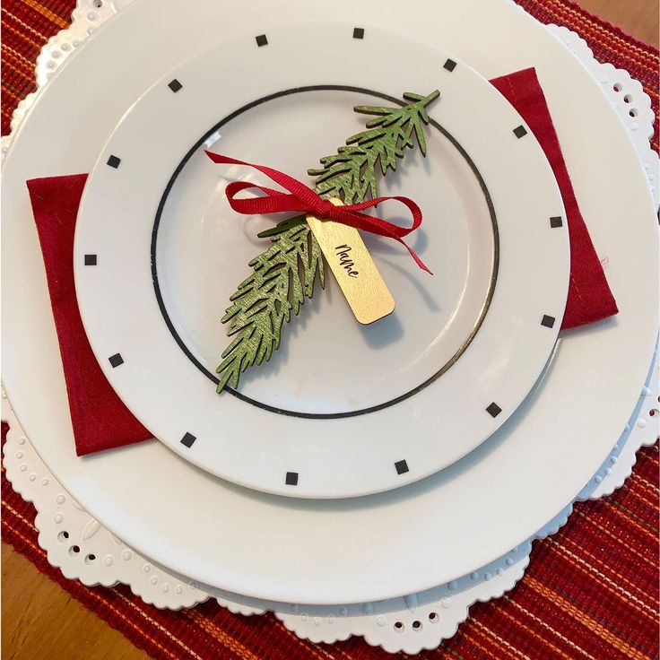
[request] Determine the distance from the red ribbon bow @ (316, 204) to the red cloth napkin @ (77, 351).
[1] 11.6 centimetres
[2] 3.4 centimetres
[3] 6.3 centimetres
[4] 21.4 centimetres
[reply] 1
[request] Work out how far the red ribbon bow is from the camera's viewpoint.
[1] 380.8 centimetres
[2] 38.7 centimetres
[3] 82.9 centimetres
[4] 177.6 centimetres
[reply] 2
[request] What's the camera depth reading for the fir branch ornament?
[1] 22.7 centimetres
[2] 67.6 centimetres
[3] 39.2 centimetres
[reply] 3
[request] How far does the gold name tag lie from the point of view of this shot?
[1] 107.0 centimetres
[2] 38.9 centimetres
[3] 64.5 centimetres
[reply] 2
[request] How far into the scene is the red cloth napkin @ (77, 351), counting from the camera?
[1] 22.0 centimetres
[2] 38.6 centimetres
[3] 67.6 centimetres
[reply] 2
